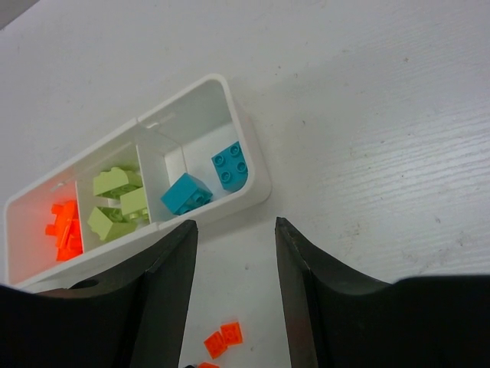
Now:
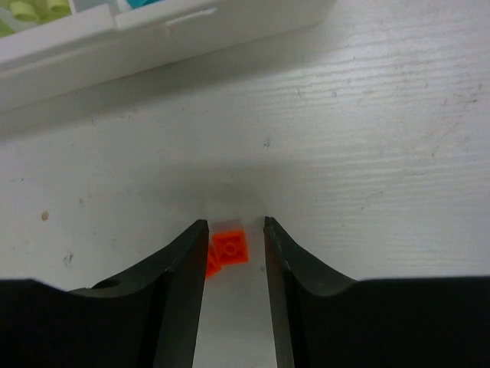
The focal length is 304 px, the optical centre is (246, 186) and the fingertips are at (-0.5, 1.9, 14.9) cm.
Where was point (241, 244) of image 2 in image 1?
[236, 331]
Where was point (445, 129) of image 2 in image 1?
[345, 252]
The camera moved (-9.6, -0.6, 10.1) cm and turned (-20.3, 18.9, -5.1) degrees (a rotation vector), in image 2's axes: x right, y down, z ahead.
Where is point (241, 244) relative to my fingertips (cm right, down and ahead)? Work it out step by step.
Match in image 1: (236, 331)
Lens distortion: small
With the camera's turn undone = (236, 331) rotated by (20.3, -18.9, 5.1) degrees = (128, 213)
Parallax in x = 128 - 241 = -113 px
Pixels from centre = 128 - 246 = -118 px
Depth = (focal length × move right - pixels from centre × move ahead) / parallax = (304 × (-9.6) - (-118) × 10.1) / (-113) = (-2918.4 - (-1191.8)) / (-113) = -1726.6 / (-113) = 15.3 cm
Right of the camera = (x - centre x) × depth / focal length = (241 - 246) × 15.3 / 304 = -0.3 cm
Down from the camera = (y - centre y) × depth / focal length = (244 - 186) × 15.3 / 304 = 2.9 cm
From the fingertips = (right, down, depth) - fingertips = (-0.3, 2.9, 15.3) - (-0.5, 1.9, 14.9) = (0.2, 1.0, 0.4) cm
Between the fingers? yes
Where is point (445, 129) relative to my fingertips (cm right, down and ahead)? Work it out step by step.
Match in image 1: (345, 252)
Lens distortion: small
With the camera's turn undone = (345, 252) rotated by (20.3, -18.9, 5.1) degrees = (239, 145)
Parallax in x = 239 - 445 = -206 px
Pixels from centre = 239 - 246 = -7 px
Depth = (focal length × move right - pixels from centre × move ahead) / parallax = (304 × (-9.6) - (-7) × 10.1) / (-206) = (-2918.4 - (-70.7)) / (-206) = -2847.7 / (-206) = 13.8 cm
Right of the camera ≈ 9.2 cm
Down from the camera ≈ -2.6 cm
From the fingertips = (right, down, depth) - fingertips = (9.2, -2.6, 13.8) - (-0.5, 1.9, 14.9) = (9.7, -4.5, -1.1) cm
Between the fingers? no
